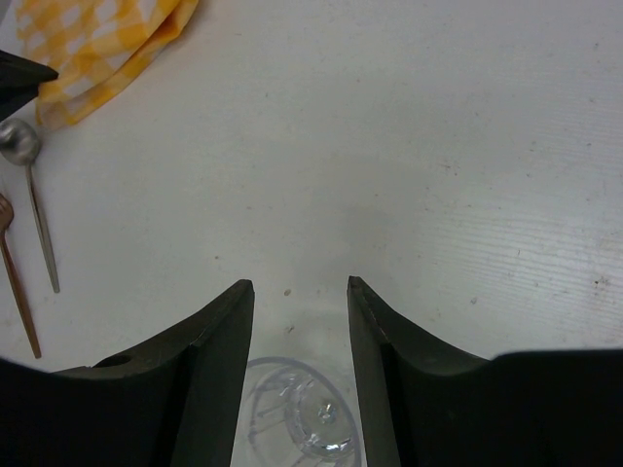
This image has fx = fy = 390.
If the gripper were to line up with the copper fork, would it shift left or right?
Left

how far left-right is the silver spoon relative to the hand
12.2 in left

